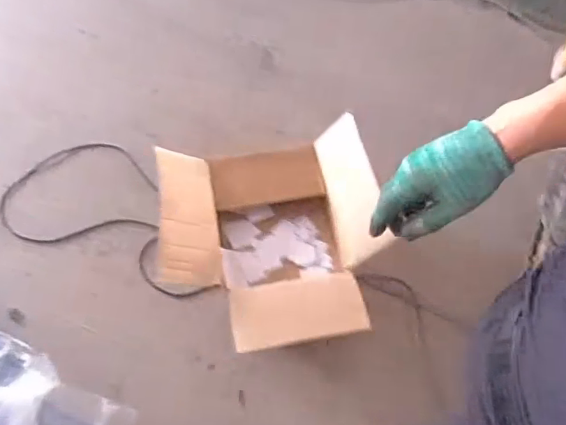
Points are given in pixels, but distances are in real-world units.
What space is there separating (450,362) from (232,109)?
53.09 inches

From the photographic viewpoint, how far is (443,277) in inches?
59.06

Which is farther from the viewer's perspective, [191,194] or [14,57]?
[14,57]

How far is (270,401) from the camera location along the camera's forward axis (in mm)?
1317

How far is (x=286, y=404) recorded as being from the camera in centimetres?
131.4

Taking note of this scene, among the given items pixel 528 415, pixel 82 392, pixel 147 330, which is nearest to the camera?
pixel 528 415

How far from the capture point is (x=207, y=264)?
1.312 m

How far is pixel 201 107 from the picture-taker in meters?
2.053

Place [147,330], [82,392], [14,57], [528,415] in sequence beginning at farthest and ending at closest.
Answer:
1. [14,57]
2. [147,330]
3. [82,392]
4. [528,415]

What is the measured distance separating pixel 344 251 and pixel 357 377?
337 mm

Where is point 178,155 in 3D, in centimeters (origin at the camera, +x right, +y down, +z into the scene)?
(-31.5, -17.4, 149.4)

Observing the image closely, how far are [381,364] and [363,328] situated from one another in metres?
0.149

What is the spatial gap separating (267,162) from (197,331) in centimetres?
54.4

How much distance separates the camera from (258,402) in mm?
1313

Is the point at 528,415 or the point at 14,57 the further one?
the point at 14,57

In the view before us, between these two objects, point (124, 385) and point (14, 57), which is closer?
point (124, 385)

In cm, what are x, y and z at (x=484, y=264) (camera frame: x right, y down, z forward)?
(60.1, 15.4, 149.5)

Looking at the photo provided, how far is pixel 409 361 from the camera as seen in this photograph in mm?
1338

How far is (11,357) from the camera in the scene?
50.70 inches

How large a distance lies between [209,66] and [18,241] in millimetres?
1094

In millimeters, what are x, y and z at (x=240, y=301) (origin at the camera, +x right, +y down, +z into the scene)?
(-109, 224, 1277)

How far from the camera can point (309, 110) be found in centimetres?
241.4

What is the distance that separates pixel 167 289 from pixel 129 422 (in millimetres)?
365
